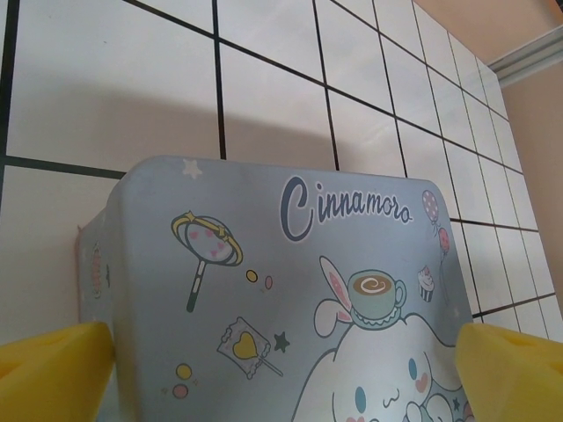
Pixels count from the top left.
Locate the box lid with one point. (x=290, y=290)
